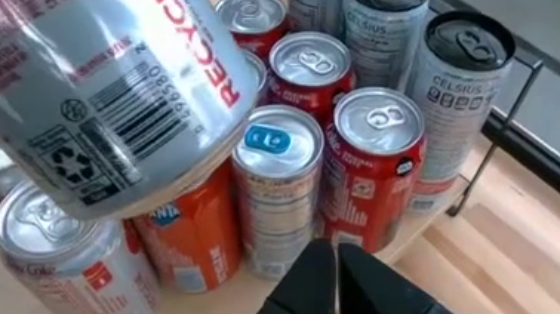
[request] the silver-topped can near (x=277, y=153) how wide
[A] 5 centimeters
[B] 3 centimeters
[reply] [A]
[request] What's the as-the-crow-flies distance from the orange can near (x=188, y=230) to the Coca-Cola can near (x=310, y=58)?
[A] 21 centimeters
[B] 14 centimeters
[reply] [B]
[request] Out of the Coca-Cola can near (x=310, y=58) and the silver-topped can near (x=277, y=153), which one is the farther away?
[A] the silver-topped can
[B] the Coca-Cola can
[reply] [B]
